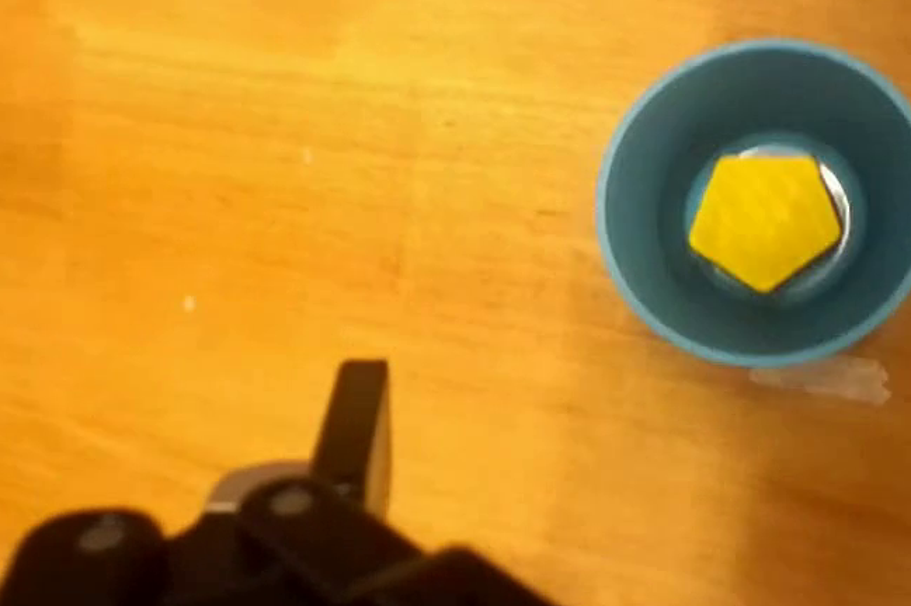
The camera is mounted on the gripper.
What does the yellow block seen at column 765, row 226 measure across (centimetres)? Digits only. 3.8
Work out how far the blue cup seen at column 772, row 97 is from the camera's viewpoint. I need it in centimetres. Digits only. 27.0
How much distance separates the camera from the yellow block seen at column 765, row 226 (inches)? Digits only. 11.5
